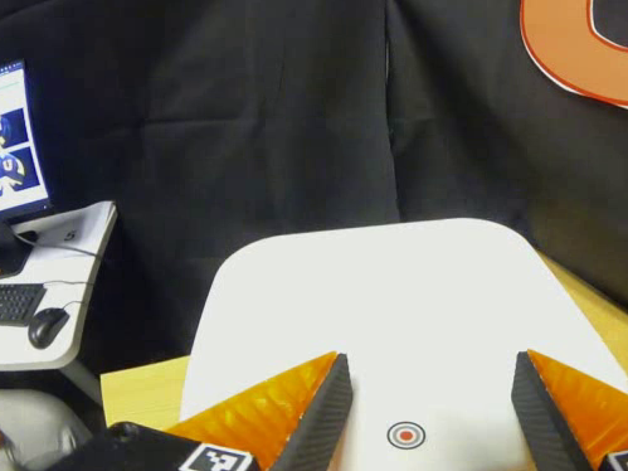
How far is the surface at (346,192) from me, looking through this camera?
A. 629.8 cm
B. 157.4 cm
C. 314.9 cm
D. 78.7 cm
D
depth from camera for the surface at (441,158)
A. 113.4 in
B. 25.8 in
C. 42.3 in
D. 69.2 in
B
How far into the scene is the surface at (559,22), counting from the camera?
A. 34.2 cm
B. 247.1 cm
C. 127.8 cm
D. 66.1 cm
A
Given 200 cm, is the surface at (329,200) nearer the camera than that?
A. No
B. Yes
B
